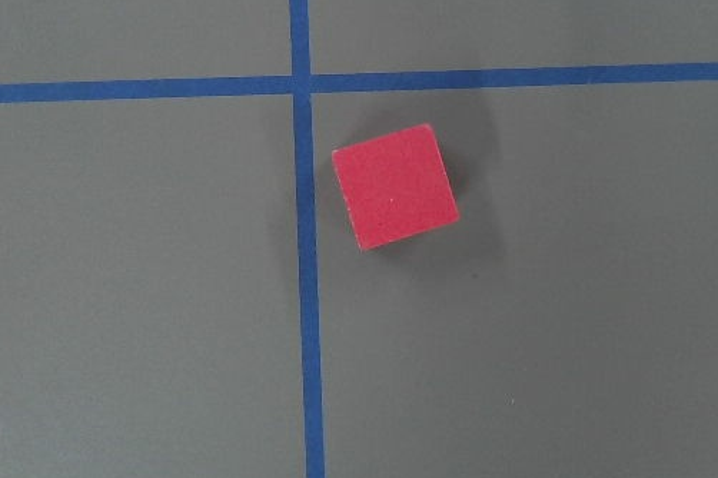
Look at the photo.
* **the red block width (meters):** 0.049
